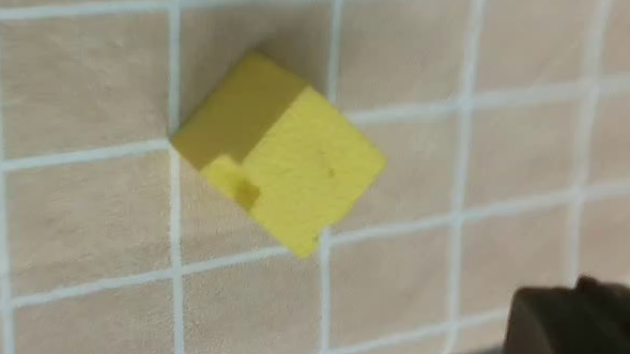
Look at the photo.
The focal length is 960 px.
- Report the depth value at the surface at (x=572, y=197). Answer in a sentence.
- In camera coordinates, the surface at (x=572, y=197) has a depth of 343 mm.
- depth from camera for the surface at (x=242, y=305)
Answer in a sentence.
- The distance between the lens and the surface at (x=242, y=305) is 293 mm.
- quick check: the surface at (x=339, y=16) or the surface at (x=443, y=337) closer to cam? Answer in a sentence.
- Weighing the surface at (x=339, y=16) against the surface at (x=443, y=337) for camera distance, the nearer is the surface at (x=339, y=16).
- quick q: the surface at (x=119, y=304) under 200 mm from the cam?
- no
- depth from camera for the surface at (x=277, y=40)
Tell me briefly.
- The camera depth at the surface at (x=277, y=40) is 267 mm.
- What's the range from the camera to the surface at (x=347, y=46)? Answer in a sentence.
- The camera sees the surface at (x=347, y=46) at a depth of 279 mm.
